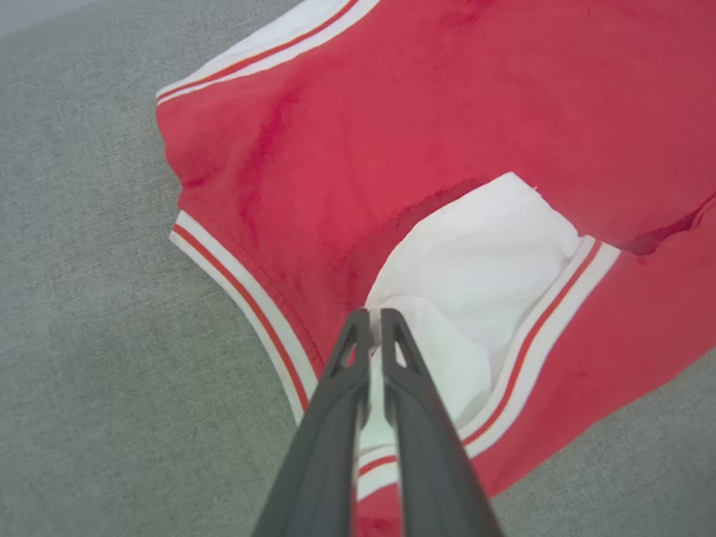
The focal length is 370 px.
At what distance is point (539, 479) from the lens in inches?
6.70

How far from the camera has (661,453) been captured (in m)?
0.17

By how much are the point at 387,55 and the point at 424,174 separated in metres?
0.08

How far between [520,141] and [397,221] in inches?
3.37

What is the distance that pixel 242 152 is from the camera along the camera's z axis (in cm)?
18.1

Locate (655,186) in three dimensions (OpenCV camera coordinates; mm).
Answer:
(168, -46, 191)

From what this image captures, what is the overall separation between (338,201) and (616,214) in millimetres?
152

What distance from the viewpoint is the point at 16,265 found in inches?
7.69

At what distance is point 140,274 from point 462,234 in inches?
6.31

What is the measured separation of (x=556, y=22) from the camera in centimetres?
21.1

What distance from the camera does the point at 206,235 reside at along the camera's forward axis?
0.18 metres

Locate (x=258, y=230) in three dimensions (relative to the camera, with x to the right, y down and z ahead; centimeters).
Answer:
(-4.8, -1.8, 18.1)

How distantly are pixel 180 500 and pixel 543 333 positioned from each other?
18.3 centimetres

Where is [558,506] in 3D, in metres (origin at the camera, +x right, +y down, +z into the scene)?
(0.096, 0.115, 0.169)

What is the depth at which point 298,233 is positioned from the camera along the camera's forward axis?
18.2 centimetres

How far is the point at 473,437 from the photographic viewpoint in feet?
0.51

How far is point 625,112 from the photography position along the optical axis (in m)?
0.20

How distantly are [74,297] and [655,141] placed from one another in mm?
327
